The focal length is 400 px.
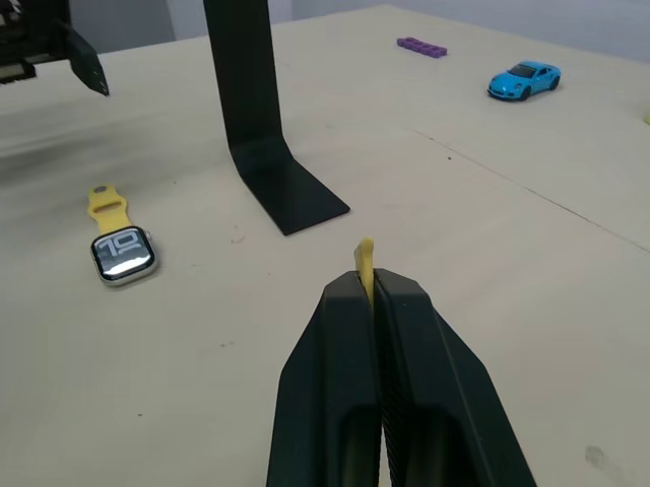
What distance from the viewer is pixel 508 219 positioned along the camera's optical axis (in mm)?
282

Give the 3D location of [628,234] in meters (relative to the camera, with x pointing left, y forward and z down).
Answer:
(-0.204, 0.267, -0.008)

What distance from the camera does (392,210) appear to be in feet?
0.968

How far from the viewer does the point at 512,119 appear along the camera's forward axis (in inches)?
16.39

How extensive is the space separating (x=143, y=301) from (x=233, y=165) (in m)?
0.161

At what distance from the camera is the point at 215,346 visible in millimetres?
207

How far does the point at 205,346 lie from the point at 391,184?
0.630 feet

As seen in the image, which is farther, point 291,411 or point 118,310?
point 118,310

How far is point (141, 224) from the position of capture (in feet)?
0.947

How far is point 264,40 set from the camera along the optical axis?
11.66 inches

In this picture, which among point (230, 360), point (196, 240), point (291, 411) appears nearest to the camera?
point (291, 411)

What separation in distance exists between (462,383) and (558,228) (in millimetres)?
254

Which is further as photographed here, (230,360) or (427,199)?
(427,199)

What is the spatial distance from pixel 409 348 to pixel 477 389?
1.2 centimetres

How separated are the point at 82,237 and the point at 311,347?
0.875ft

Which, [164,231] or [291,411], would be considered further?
[164,231]

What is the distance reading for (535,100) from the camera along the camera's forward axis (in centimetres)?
45.3

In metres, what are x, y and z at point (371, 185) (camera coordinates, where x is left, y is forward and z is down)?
(-0.038, 0.323, -0.048)

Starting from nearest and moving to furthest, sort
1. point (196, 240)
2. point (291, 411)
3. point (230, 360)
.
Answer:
point (291, 411) → point (230, 360) → point (196, 240)

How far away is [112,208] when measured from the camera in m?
0.303

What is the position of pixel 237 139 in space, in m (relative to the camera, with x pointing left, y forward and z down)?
(0.073, 0.338, -0.089)

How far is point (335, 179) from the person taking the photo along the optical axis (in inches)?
13.04
